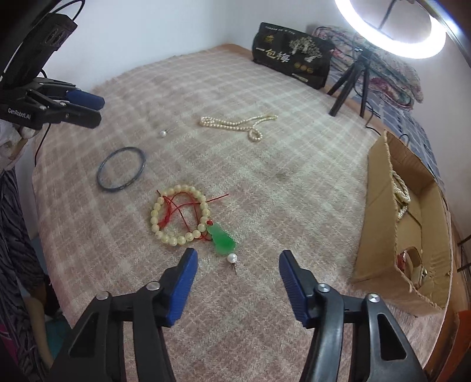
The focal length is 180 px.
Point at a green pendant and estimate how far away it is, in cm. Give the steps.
Pixel: (223, 239)
Opposite edges: (214, 223), (229, 254)
Size in the image = √((229 − 214)² + (254 − 223)²) = 34 px
Physical size ≈ 3.2 cm
Depth = focal length × physical size / size in the image = 180 × 3.2 / 34 = 16.9 cm
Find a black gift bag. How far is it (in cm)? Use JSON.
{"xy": [291, 63], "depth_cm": 36.8}
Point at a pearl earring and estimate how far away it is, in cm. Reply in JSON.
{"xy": [232, 259], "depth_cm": 14.9}
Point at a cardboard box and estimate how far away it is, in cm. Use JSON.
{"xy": [379, 223], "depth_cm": 14.3}
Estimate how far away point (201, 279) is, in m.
0.140
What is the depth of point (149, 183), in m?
0.181
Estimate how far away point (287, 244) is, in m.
0.165
